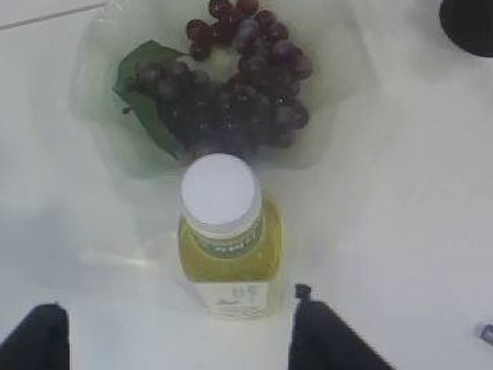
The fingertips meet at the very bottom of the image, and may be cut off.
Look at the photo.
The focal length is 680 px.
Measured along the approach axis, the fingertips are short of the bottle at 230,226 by 8 inches.
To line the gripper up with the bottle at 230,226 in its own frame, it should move 1 inch to the right and 3 inches down.
